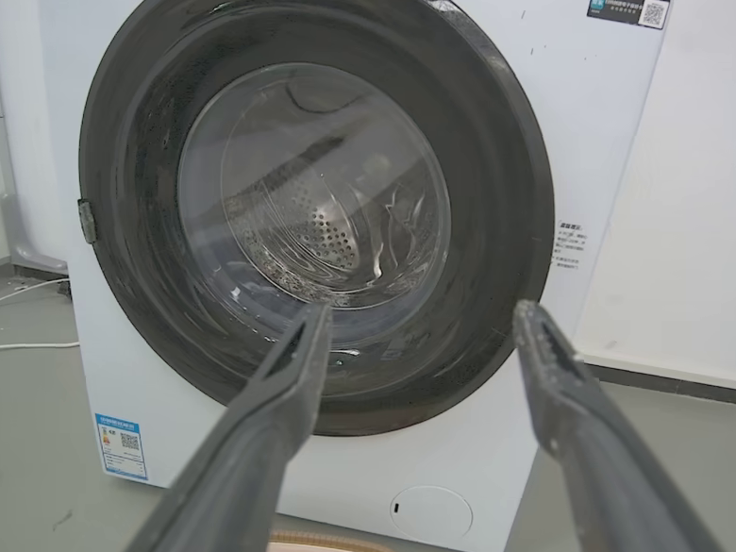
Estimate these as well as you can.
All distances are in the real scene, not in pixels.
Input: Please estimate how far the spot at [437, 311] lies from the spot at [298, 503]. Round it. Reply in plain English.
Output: That's roughly 41 centimetres.
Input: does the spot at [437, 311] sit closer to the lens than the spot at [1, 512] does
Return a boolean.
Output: True
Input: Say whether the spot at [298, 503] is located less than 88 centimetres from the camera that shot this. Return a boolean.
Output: True
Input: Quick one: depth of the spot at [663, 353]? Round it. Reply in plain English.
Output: Roughly 108 centimetres.
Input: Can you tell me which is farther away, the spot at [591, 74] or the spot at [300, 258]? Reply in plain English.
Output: The spot at [300, 258] is the more distant one.
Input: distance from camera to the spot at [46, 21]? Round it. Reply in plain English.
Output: Its depth is about 50 centimetres.
